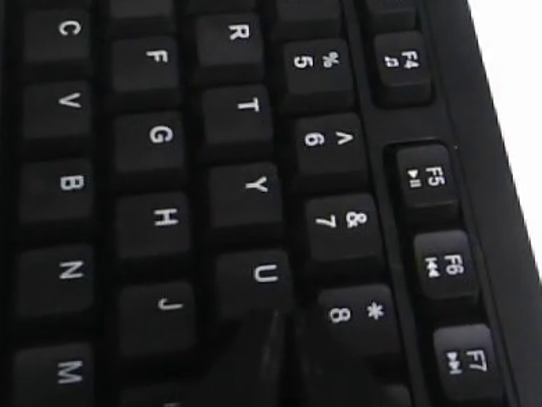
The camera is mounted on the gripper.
width of the key seen at <157, 311> in scene = 15 mm
